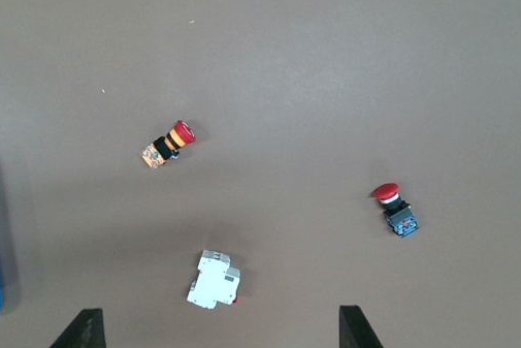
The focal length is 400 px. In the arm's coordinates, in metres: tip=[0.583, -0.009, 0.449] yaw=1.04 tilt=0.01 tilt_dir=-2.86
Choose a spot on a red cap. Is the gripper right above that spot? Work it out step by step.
Red cap: pixel (185, 131)
Where the gripper would land: (240, 175)
Gap right in the image ≈ -0.079 m
Gap up in the image ≈ 0.069 m
Image right, in the arm's axes = (cos(yaw), sin(yaw)) = (cos(1.04), sin(1.04)) = (0.506, 0.862)
Image up, in the arm's axes = (-sin(yaw), cos(yaw)) = (-0.862, 0.506)
Move = gap right * image right + gap up * image up = -0.079 * (0.506, 0.862) + 0.069 * (-0.862, 0.506) = (-0.099, -0.033) m
Goal = tip + move = (0.583, -0.009) + (-0.099, -0.033) = (0.484, -0.042) m
Distance to move = sqrt((-0.099)^2 + (-0.033)^2) = 0.104 m
Lined up (within 0.02 m)? 0.104 >= 0.02, so no
